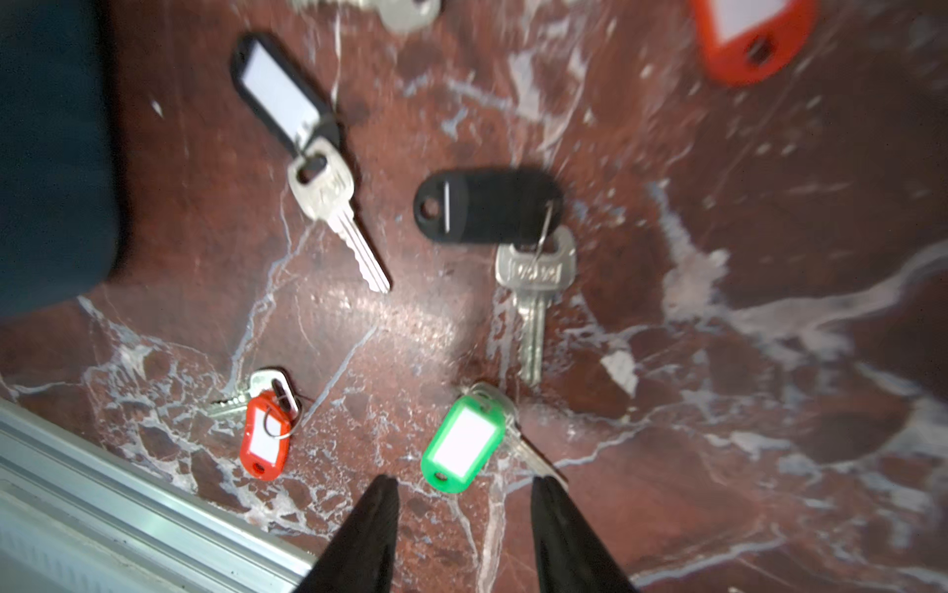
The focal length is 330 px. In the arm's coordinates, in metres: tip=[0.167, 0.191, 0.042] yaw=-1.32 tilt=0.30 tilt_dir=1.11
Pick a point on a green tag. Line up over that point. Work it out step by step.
Green tag: pixel (469, 437)
Where the gripper would land: (480, 435)
Gap right in the image ≈ -0.003 m
Gap up in the image ≈ -0.001 m
Image right, in the arm's axes = (cos(yaw), sin(yaw)) = (cos(-1.32), sin(-1.32)) = (0.248, -0.969)
Image up, in the arm's axes = (-sin(yaw), cos(yaw)) = (0.969, 0.248)
Move = gap right × image right + gap up × image up = -0.003 × (0.248, -0.969) + (-0.001) × (0.969, 0.248) = (-0.002, 0.003) m
New position = tip + move = (0.167, 0.191) + (-0.002, 0.003) = (0.165, 0.194) m
Length of the move = √((-0.002)² + 0.003²) = 0.004 m
Already lined up (within 0.02 m)? 0.004 < 0.02, so yes
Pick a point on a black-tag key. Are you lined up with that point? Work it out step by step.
Black-tag key: pixel (492, 204)
Where the gripper would land: (480, 435)
Gap right in the image ≈ 0.001 m
Gap up in the image ≈ 0.073 m
Image right, in the arm's axes = (cos(yaw), sin(yaw)) = (cos(-1.32), sin(-1.32)) = (0.248, -0.969)
Image up, in the arm's axes = (-sin(yaw), cos(yaw)) = (0.969, 0.248)
Move = gap right × image right + gap up × image up = 0.001 × (0.248, -0.969) + 0.073 × (0.969, 0.248) = (0.071, 0.017) m
New position = tip + move = (0.167, 0.191) + (0.071, 0.017) = (0.238, 0.208) m
Length of the move = √(0.071² + 0.017²) = 0.073 m
Lined up (within 0.02 m)? 0.073 ≥ 0.02, so no
